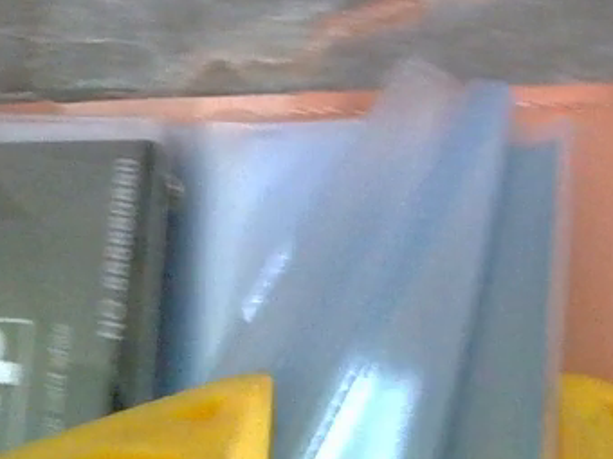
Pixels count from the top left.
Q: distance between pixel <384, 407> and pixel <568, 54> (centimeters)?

5.9 centimeters

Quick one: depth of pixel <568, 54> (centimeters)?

10.2 centimeters

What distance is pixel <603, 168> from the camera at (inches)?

3.9 inches

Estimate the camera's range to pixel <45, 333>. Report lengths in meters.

0.118 meters

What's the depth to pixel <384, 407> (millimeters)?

94 millimeters

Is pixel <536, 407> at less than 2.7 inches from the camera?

No

